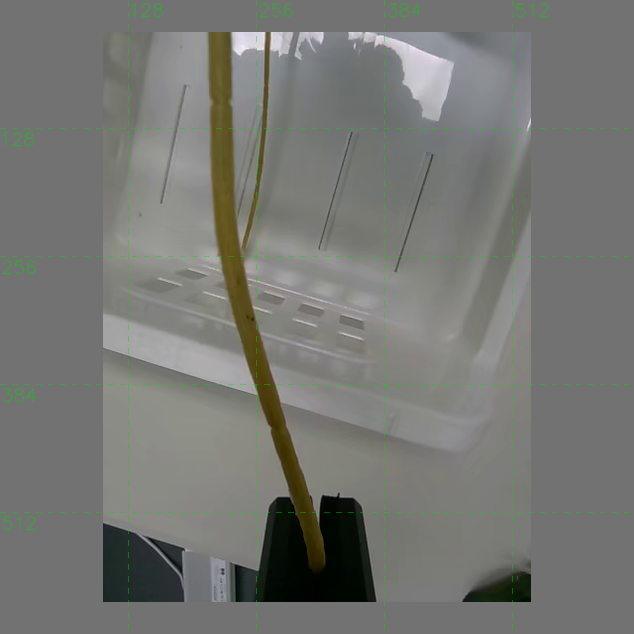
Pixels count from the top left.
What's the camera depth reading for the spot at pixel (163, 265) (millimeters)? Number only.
241
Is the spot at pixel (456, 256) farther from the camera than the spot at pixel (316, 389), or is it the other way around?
spot at pixel (456, 256)
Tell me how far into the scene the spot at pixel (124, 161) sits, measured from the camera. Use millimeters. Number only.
244
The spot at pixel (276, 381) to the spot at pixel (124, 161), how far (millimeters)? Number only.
187
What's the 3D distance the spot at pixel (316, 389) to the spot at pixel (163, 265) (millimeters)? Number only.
143
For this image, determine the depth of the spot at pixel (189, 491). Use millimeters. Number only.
300
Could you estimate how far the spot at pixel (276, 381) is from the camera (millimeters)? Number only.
153
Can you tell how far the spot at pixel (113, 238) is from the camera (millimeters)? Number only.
249
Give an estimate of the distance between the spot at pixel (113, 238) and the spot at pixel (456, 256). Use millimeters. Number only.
219
